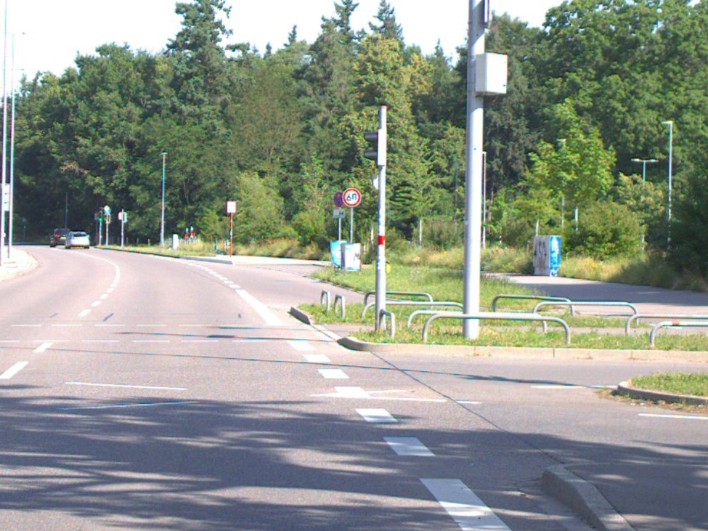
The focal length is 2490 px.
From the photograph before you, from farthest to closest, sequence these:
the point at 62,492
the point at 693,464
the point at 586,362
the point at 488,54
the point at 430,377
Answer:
the point at 488,54 > the point at 586,362 > the point at 430,377 > the point at 693,464 > the point at 62,492

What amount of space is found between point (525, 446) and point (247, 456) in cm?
226

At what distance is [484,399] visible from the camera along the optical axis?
22.8 meters

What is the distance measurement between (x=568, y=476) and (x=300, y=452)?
8.93ft

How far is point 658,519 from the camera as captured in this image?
13.0 meters

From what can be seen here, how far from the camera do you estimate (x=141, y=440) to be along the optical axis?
17982 millimetres

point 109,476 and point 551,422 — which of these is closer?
point 109,476

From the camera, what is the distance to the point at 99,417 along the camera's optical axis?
20.3m

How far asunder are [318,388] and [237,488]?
9273 mm

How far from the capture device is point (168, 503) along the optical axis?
46.0 ft

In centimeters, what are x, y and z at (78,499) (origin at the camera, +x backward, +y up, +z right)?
(-1394, -131, -155)

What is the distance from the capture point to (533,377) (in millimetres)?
26868

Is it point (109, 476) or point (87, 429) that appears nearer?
point (109, 476)

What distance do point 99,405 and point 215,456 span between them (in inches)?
179

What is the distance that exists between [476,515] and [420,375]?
12764 mm

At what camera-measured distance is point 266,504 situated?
14005mm

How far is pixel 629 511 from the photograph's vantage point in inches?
524

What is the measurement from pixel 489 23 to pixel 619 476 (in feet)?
62.2

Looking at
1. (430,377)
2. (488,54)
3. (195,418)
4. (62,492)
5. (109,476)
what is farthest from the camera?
(488,54)

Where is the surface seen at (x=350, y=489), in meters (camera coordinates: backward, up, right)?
(-14.67, -1.31, -0.02)

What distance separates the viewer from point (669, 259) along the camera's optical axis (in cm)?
7314

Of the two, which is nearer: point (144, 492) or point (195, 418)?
point (144, 492)

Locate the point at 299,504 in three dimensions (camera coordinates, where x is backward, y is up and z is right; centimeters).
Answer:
(-1399, -134, -31)
